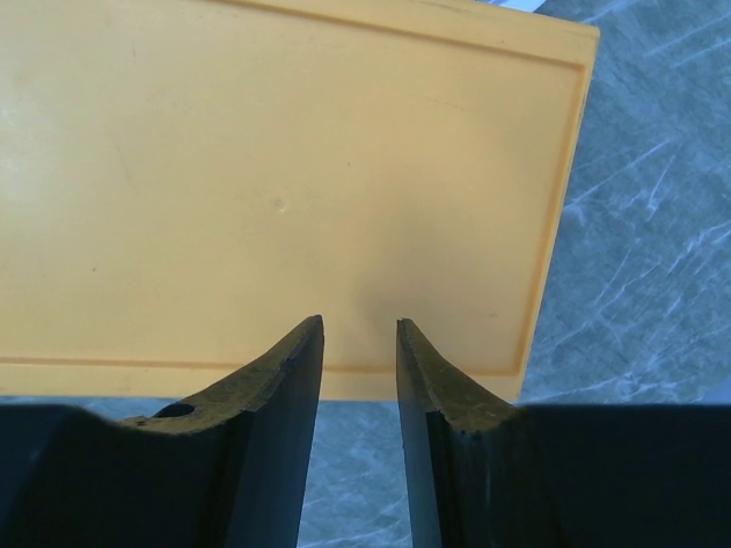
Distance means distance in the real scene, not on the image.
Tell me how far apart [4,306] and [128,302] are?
4.2 cm

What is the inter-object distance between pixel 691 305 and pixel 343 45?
40.0cm

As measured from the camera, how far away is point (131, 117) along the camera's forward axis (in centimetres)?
15.4

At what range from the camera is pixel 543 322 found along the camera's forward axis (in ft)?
1.238

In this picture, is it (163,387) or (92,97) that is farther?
(163,387)

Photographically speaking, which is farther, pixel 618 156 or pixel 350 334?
pixel 618 156

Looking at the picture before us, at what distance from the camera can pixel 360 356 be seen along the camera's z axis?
0.195m

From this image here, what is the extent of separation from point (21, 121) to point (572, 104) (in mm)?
196

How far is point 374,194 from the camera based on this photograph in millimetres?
175

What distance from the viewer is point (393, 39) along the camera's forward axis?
0.160m

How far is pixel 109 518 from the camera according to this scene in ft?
0.134

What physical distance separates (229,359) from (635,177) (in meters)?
0.337

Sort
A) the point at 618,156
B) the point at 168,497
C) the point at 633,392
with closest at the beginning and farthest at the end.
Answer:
the point at 168,497
the point at 618,156
the point at 633,392

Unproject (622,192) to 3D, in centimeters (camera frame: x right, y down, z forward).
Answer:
(20.5, -6.5, 35.6)

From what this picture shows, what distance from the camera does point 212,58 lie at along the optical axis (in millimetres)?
153

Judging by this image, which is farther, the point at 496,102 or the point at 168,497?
the point at 496,102

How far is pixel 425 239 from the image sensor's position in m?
0.184

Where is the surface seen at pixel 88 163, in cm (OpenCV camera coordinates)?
(-9.5, -3.8, 15.7)

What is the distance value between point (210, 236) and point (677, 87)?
0.365 m

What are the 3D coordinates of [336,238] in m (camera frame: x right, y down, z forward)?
(-0.011, -0.014, 0.178)

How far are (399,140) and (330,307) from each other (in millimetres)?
71

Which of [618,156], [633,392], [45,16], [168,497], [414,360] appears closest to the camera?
[168,497]

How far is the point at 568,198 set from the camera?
0.352 meters
